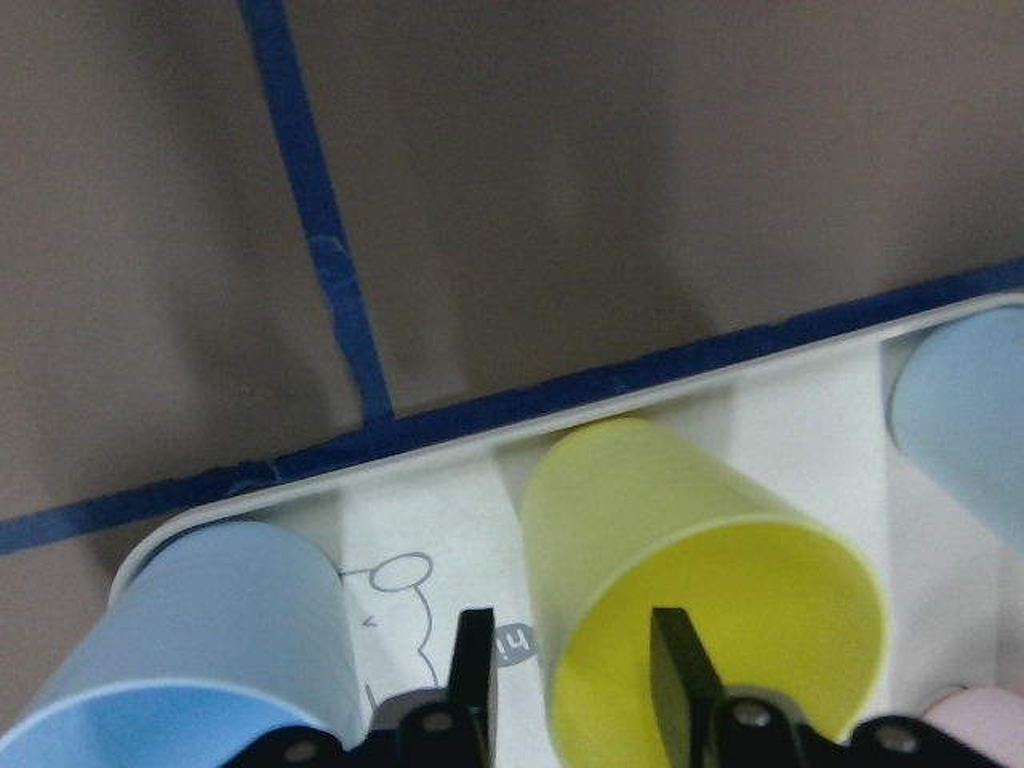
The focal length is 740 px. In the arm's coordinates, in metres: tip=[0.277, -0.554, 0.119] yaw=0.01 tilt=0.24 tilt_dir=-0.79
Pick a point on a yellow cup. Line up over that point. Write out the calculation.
Yellow cup: at (637, 524)
Going straight down, the gripper lands at: (519, 512)
Error right in the image ≈ 0.014 m
Error up in the image ≈ 0.029 m
Image right, in the arm's axes = (cos(yaw), sin(yaw)) = (cos(0.01), sin(0.01)) = (1.000, 0.010)
Image up, in the arm's axes = (-sin(yaw), cos(yaw)) = (-0.010, 1.000)
Move = error right × image right + error up × image up = 0.014 × (1.000, 0.010) + 0.029 × (-0.010, 1.000) = (0.014, 0.029) m
New position = tip + move = (0.277, -0.554) + (0.014, 0.029) = (0.291, -0.525) m
Length of the move = √(0.014² + 0.029²) = 0.032 m
Lined up to begin with (within 0.02 m)? 0.032 ≥ 0.02, so no
